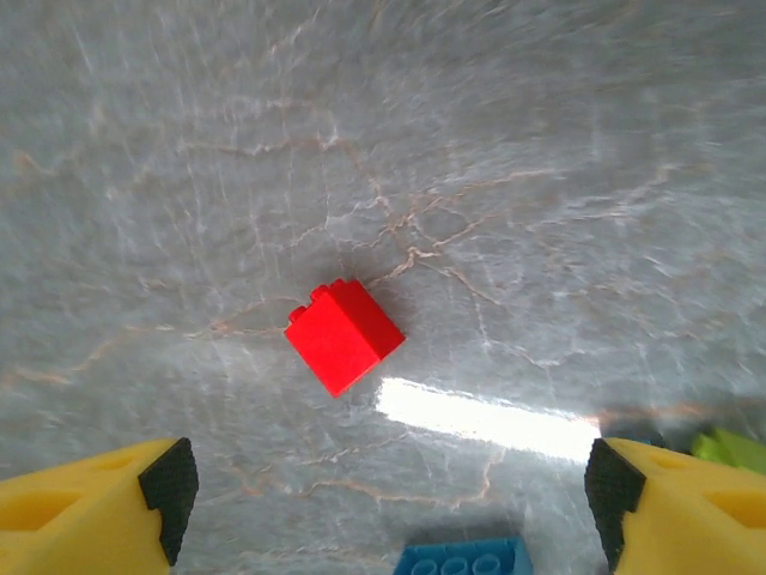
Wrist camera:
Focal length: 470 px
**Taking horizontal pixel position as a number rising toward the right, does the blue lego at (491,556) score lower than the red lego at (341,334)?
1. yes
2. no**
2

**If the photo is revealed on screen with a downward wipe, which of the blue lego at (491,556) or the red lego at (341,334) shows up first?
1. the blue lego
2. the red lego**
2

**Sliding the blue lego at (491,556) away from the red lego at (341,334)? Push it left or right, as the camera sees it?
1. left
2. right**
2

